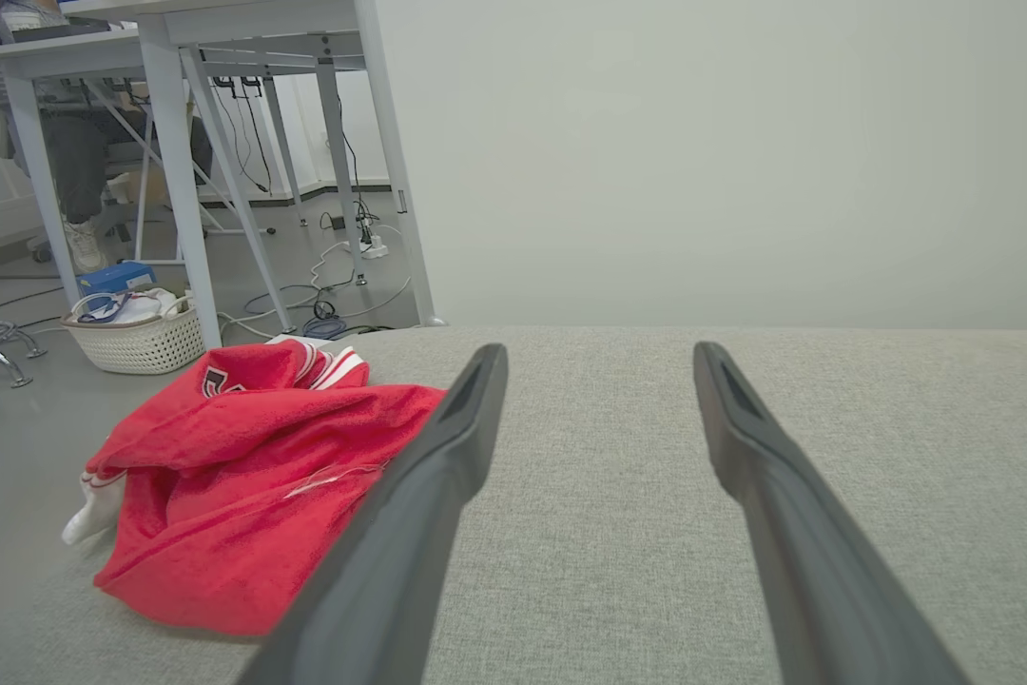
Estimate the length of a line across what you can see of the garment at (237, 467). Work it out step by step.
Physical size ≈ 20.5 cm
Opposite edges: (133, 609), (323, 351)
Apparent size = √((323 - 133)² + (609 - 351)²) = 320 px
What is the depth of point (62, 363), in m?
1.231
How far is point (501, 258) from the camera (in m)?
0.726
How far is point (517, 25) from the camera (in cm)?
57.1
